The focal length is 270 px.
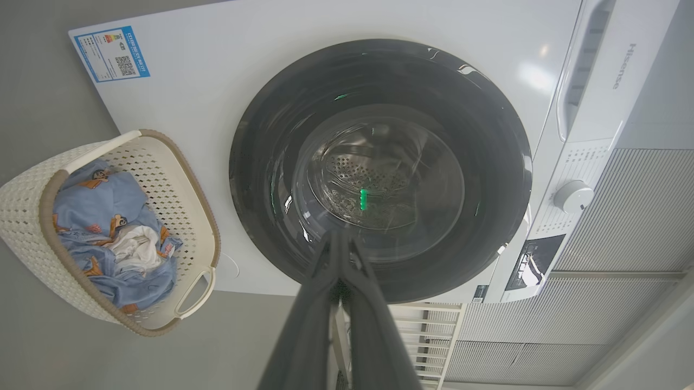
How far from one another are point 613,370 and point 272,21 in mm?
2917

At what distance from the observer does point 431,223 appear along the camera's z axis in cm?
50.1

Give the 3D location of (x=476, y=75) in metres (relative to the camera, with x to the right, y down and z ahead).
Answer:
(0.161, -0.139, 0.326)

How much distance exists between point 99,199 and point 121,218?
44 mm

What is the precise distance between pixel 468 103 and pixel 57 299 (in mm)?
631

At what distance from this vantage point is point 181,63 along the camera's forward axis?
367 millimetres

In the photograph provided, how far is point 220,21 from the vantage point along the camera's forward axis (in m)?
0.34

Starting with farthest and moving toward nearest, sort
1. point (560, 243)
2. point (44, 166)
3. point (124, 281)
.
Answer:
point (560, 243), point (124, 281), point (44, 166)

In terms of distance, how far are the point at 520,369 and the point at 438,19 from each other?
8.947ft

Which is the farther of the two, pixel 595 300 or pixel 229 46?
pixel 595 300

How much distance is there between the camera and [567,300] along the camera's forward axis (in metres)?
1.62

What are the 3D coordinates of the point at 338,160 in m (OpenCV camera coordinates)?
(-0.014, -0.049, 0.483)

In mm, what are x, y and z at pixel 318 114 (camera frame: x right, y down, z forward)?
(-38, -104, 379)

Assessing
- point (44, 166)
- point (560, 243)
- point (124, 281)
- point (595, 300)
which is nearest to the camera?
point (44, 166)

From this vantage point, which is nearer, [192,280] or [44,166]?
[44,166]

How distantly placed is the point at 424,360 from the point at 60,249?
2323 millimetres

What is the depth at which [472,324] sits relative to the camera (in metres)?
1.83

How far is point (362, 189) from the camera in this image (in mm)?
519

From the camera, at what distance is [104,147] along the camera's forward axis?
0.31 metres

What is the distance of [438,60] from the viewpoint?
0.31 metres

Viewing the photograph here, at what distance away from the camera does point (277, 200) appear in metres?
0.46

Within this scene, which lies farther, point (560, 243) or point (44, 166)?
point (560, 243)

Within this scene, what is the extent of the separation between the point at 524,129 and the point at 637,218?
157.1 cm
